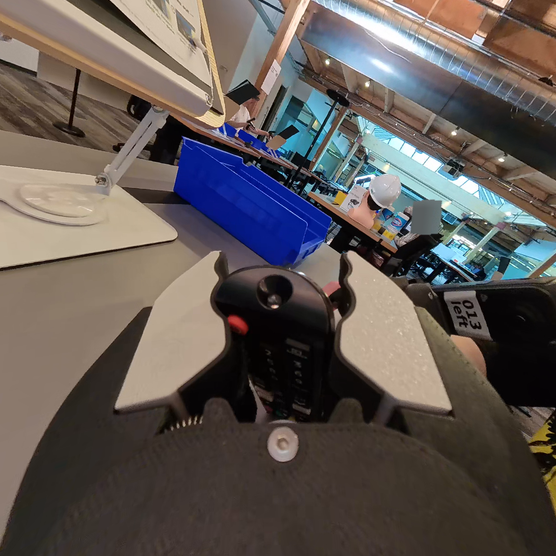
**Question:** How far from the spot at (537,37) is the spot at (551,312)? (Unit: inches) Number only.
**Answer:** 180.1

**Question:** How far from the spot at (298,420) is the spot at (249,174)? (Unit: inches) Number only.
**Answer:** 24.3

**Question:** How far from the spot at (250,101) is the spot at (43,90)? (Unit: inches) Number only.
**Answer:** 105.6

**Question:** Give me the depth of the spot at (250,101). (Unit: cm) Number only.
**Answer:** 406.8

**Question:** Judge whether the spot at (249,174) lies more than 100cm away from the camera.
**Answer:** no

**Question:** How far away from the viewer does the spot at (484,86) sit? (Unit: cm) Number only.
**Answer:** 283.7

